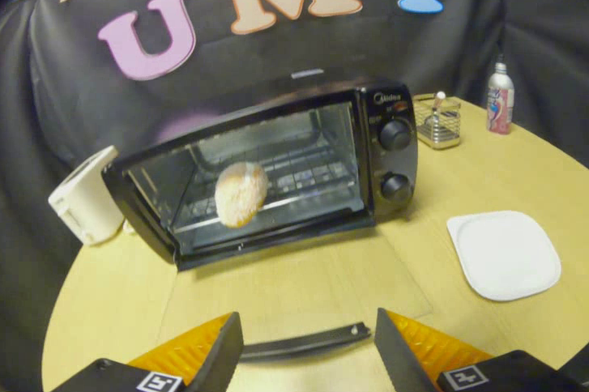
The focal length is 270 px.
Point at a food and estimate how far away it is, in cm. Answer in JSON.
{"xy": [241, 189], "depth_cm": 26.7}
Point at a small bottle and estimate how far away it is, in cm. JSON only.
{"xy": [500, 84], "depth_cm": 41.5}
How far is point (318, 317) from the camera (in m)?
0.247
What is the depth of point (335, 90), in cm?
22.7
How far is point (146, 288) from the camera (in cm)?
32.2
